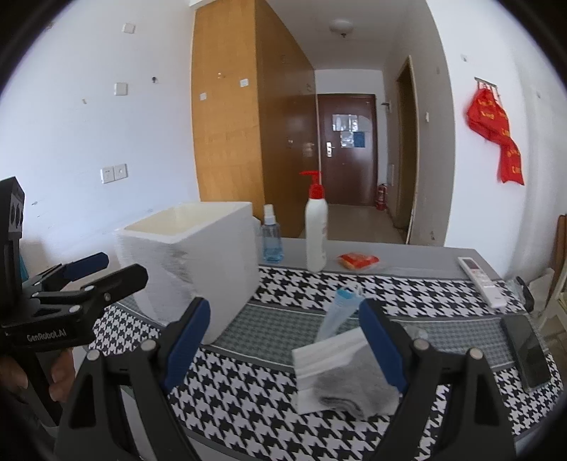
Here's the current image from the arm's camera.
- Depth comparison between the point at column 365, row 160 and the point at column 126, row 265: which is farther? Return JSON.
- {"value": "point at column 365, row 160"}
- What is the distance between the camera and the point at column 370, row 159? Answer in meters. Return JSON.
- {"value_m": 3.34}
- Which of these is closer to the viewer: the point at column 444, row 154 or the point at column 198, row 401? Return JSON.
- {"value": "point at column 198, row 401"}
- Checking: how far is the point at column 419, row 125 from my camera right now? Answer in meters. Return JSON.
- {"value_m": 1.46}
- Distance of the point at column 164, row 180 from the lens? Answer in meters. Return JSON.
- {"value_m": 1.29}
